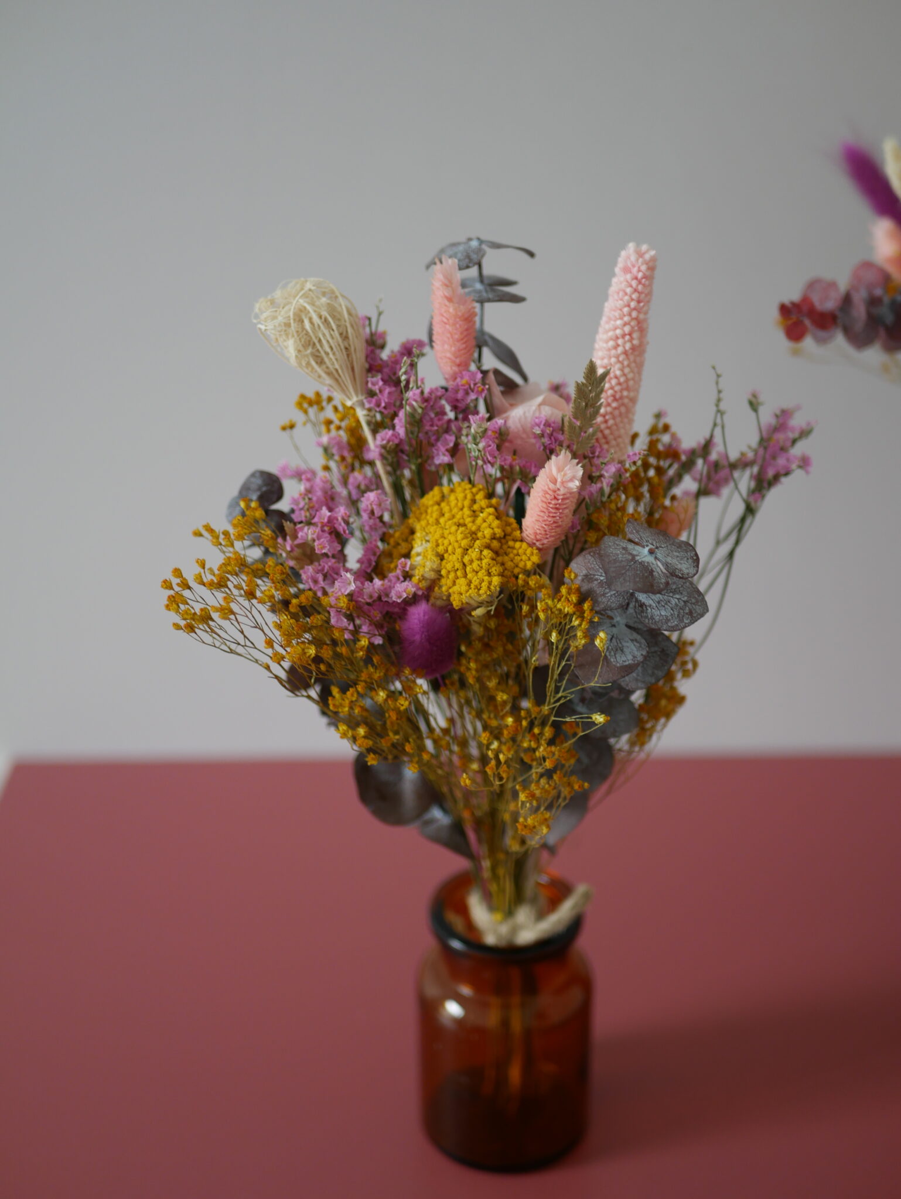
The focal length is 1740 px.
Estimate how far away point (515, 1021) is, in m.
0.633
